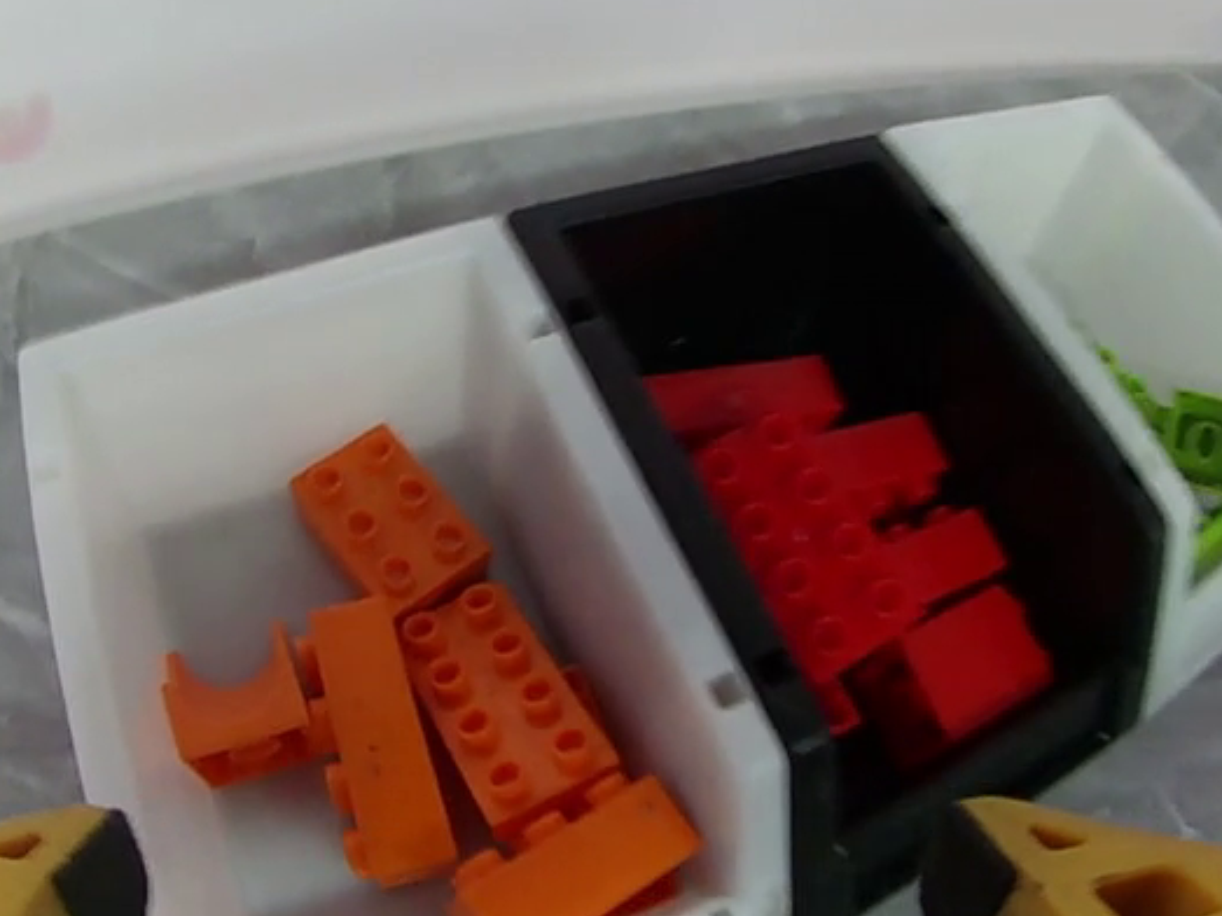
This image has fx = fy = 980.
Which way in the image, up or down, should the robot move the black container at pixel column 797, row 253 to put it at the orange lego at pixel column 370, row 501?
Down.
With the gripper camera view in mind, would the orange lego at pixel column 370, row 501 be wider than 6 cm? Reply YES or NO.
NO.
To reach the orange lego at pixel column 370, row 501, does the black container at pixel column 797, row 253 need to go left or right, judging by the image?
Left.
